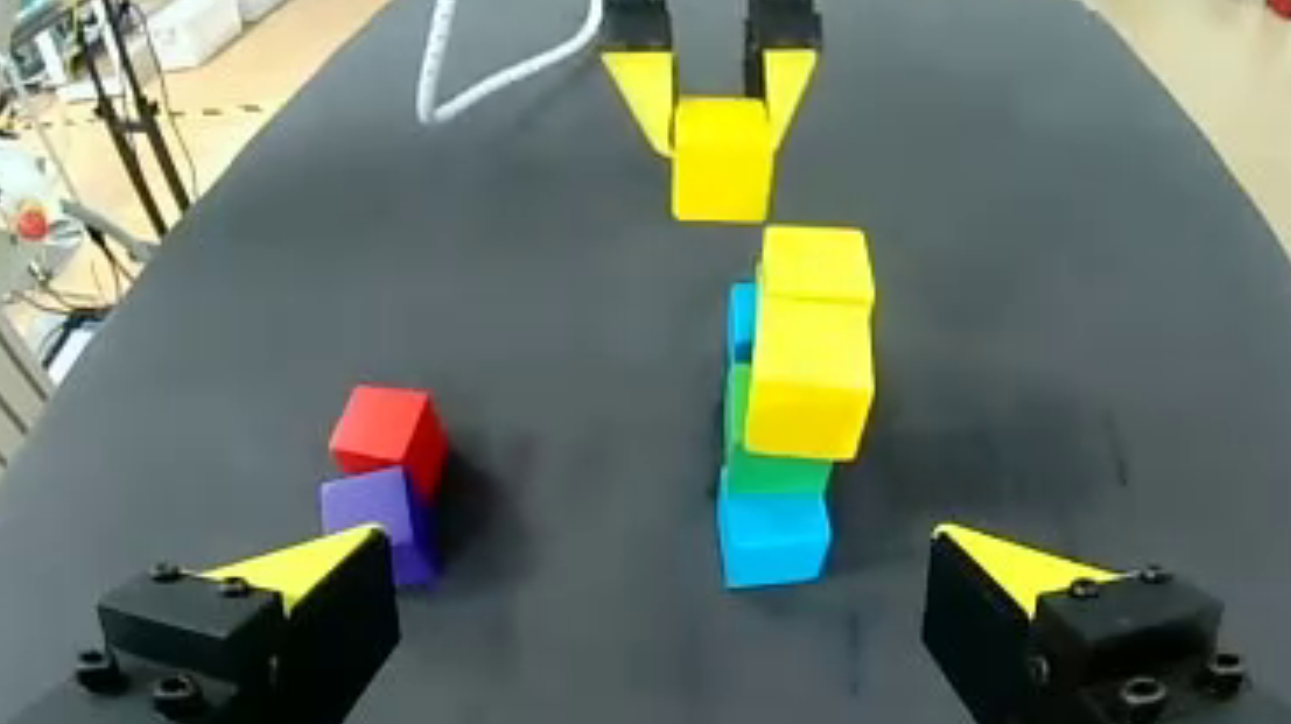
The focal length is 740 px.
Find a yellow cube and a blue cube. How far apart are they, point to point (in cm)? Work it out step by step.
Yellow cube: pixel (809, 358), depth ≈ 18.1 cm
Blue cube: pixel (771, 533), depth ≈ 20.9 cm
Gap across the image ≈ 5.6 cm
Depth gap = 20.9 - 18.1 = 2.8 cm
Total distance = √(gap across the image² + depth gap²) = √(5.6² + 2.8²) = 6.3 cm
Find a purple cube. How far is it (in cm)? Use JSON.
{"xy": [372, 498], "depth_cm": 21.4}
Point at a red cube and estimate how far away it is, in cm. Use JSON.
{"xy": [390, 428], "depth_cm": 23.6}
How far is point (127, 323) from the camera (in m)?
0.313
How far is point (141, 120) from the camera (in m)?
1.180
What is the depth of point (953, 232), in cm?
35.9
